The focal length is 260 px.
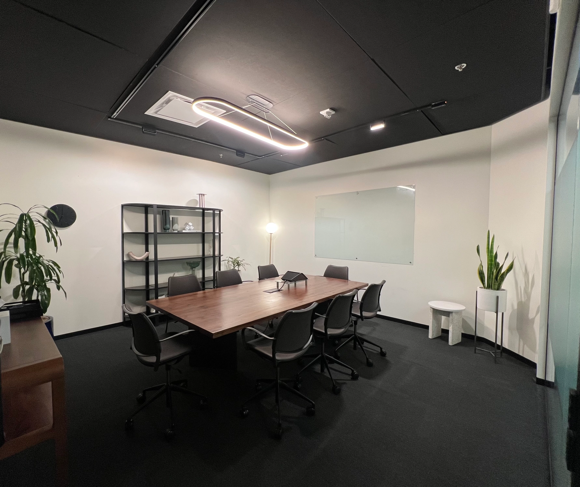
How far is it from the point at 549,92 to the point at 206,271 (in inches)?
223

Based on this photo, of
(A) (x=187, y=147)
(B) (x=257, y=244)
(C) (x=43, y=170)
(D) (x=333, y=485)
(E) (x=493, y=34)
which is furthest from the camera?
(B) (x=257, y=244)

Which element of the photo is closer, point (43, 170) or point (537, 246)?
point (537, 246)

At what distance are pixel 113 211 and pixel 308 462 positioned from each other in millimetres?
4440

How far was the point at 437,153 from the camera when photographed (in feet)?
13.4

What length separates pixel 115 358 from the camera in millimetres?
3219

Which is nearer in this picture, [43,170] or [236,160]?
[43,170]

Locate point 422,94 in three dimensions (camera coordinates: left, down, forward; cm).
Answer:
(-142, -160, 277)

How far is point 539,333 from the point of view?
2748 millimetres

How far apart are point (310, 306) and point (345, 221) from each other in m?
3.18

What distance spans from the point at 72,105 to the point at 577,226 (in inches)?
176

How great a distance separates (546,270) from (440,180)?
74.6 inches

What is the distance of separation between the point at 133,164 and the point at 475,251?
5.66 m

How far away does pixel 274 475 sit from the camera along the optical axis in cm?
165

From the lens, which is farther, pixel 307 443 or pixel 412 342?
pixel 412 342

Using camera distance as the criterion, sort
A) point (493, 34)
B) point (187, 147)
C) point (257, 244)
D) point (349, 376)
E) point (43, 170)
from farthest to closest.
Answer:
point (257, 244) > point (187, 147) > point (43, 170) > point (349, 376) > point (493, 34)

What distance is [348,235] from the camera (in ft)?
17.1

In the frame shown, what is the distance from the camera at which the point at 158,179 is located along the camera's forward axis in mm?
4746

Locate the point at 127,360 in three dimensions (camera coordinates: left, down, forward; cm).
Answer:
(201, 144, 318)

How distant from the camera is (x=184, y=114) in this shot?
10.8 ft

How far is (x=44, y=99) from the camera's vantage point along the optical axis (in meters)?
2.85

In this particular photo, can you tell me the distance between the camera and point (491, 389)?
8.54ft

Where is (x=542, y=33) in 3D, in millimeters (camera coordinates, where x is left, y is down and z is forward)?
(-1842, -1528, 1874)
